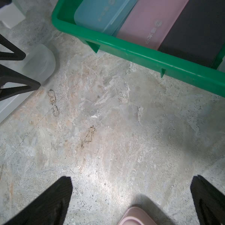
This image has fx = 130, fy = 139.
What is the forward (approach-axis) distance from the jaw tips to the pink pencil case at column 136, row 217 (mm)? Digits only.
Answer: 20
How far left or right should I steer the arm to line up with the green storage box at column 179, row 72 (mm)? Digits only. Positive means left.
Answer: -53
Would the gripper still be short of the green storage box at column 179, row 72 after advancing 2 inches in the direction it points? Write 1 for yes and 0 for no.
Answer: 1
